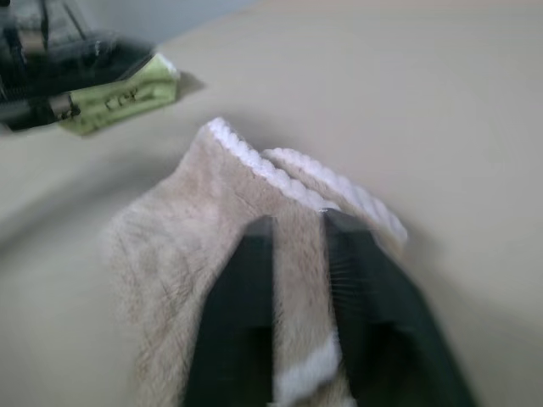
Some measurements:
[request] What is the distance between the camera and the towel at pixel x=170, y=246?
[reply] 8 inches
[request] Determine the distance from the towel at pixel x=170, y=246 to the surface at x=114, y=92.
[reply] 12 inches
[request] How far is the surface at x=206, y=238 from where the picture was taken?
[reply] 7 inches
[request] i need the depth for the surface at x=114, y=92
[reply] 16 inches
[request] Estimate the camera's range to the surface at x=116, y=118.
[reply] 17 inches
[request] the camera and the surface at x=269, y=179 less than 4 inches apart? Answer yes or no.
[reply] no
